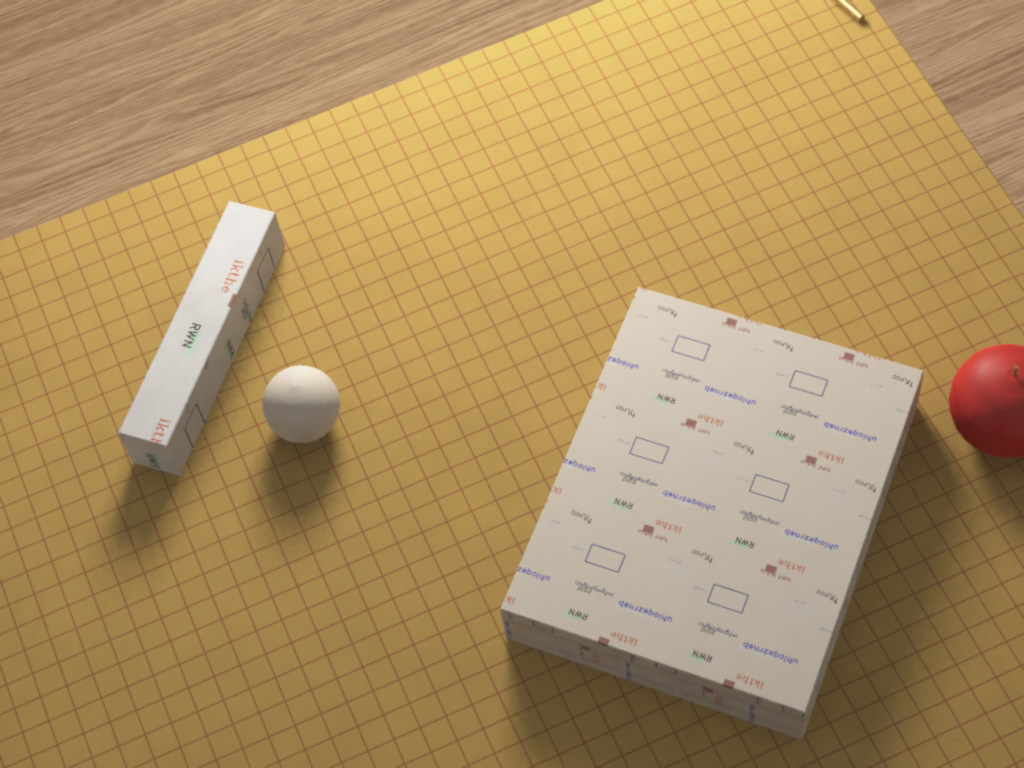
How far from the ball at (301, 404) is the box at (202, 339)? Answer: Approximately 0.09 meters.
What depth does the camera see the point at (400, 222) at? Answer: Approximately 1.55 meters.
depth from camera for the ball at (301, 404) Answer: Approximately 1.42 meters.
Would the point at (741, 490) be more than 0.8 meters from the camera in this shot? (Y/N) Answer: Y.
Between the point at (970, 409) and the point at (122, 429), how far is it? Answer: Approximately 0.58 meters.
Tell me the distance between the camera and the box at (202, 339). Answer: Approximately 1.46 meters.
